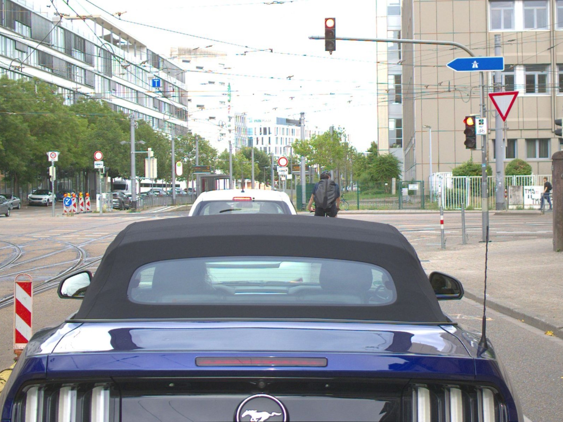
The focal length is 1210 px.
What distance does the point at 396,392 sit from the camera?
3.61 metres

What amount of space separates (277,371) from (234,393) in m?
0.19

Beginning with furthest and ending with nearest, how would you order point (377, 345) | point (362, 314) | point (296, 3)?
point (296, 3), point (362, 314), point (377, 345)

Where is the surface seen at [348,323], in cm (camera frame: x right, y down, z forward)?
(23, 39, 418)

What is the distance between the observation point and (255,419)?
11.8 feet

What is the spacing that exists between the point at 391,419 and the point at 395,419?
46 mm

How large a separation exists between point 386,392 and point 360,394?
0.27ft

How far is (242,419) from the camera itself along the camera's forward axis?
3517mm

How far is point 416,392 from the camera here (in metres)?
3.59

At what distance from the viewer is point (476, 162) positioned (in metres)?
74.0

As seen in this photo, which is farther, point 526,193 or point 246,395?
point 526,193

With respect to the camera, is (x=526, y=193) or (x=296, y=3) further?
(x=526, y=193)

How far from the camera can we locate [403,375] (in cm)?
367

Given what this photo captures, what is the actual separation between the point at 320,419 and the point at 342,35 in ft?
86.1

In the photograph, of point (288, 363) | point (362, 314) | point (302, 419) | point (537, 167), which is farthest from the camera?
point (537, 167)

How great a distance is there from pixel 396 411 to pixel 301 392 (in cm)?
30

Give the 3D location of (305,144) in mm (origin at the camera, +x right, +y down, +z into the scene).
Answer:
(1553, -4245, 77838)

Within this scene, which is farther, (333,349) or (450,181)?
(450,181)

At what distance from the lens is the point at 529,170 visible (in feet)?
241

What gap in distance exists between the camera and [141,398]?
143 inches

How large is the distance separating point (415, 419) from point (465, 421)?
23 centimetres

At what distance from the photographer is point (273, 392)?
11.6 ft

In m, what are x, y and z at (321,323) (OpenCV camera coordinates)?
(0.14, 0.38, 4.15)
